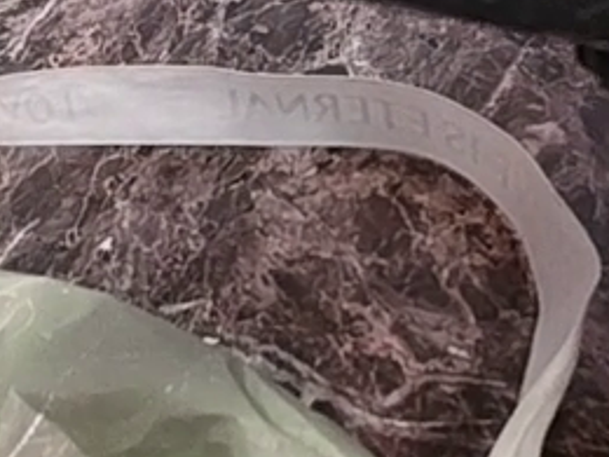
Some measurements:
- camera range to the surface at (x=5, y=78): 0.244 metres
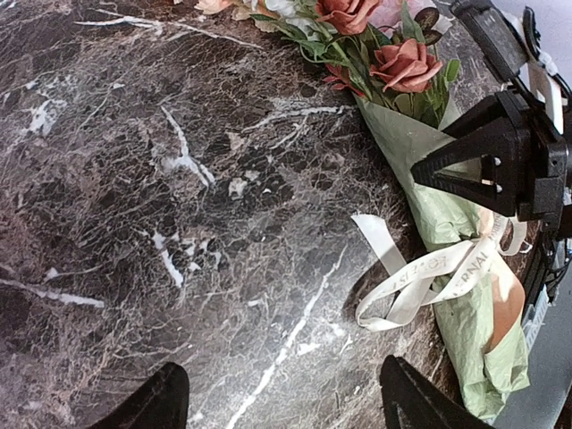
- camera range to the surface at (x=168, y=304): 0.187 metres
